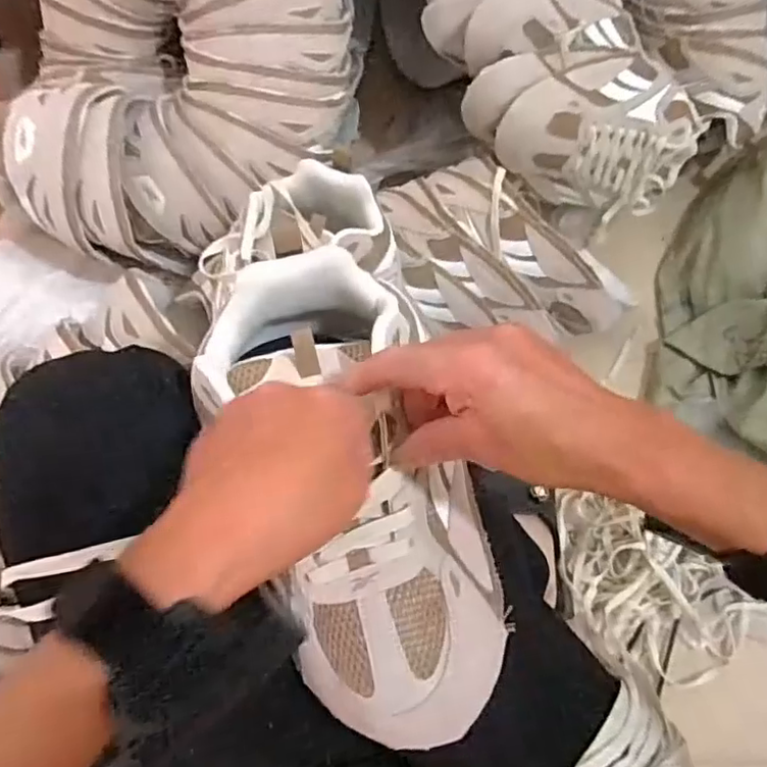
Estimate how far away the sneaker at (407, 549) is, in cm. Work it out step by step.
Opposite edges: (268, 260), (455, 743)
True size across the line of sight ≈ 26.3 cm
Apparent size = √((455 - 268)² + (743 - 260)²) = 518 px
Focal length ≈ 640 px
Depth = focal length × true size / apparent size = 640 × 26.3 / 518 = 32.5 cm
